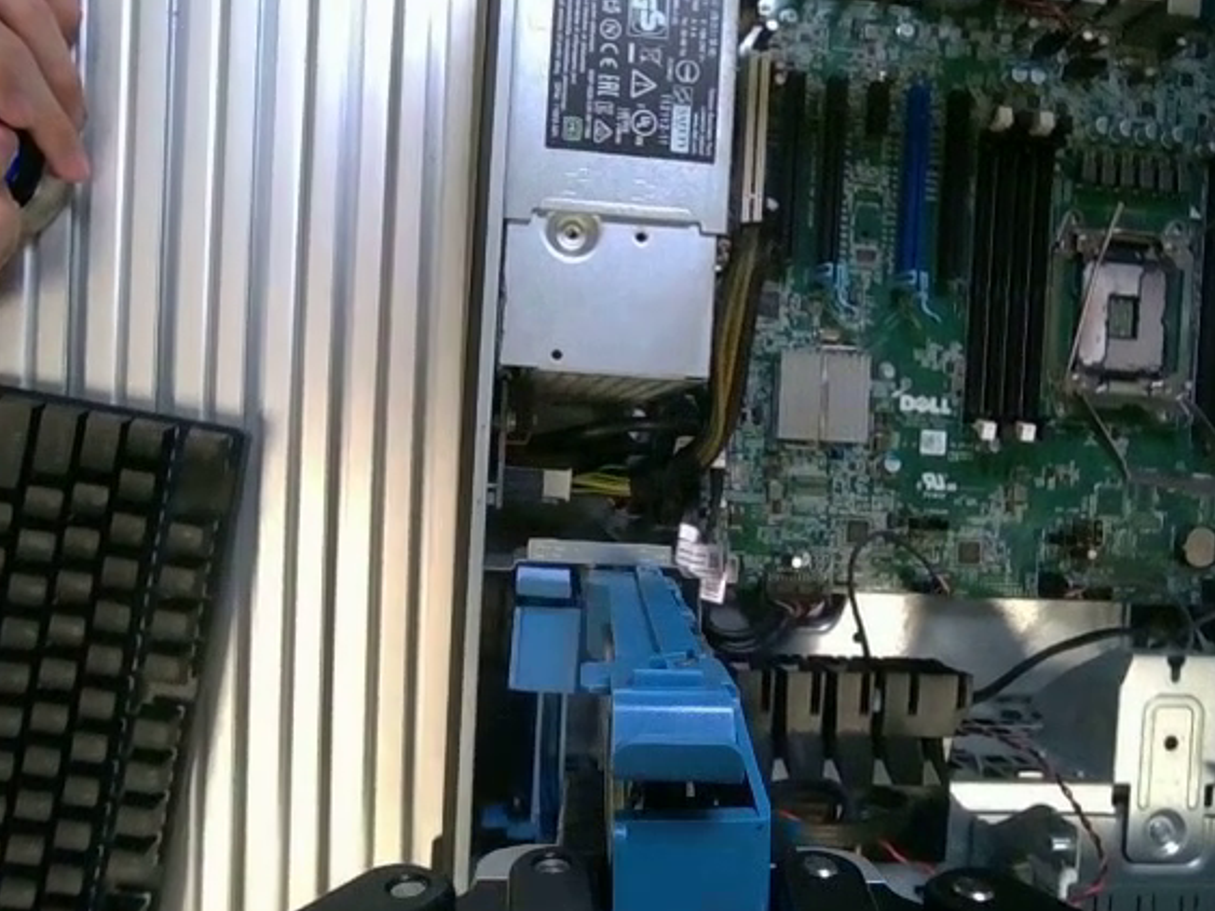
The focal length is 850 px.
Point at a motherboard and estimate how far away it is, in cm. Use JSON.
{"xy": [1021, 314], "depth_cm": 40.8}
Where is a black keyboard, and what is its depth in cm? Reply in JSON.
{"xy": [67, 577], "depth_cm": 35.6}
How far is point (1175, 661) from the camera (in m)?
0.34
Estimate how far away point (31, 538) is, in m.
0.35
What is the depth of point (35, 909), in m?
0.36
